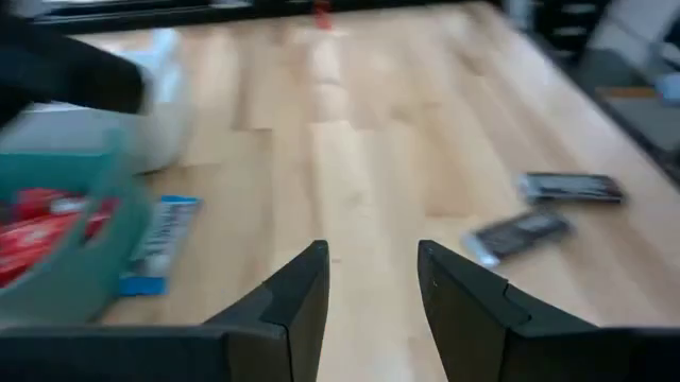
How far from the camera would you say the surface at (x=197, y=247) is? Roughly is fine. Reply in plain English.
The surface at (x=197, y=247) sits about 0.28 metres away.
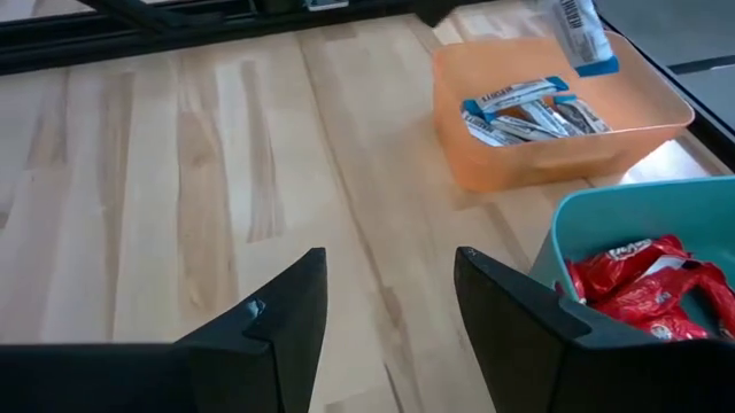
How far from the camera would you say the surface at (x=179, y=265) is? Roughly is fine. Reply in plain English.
The surface at (x=179, y=265) sits about 0.29 metres away.
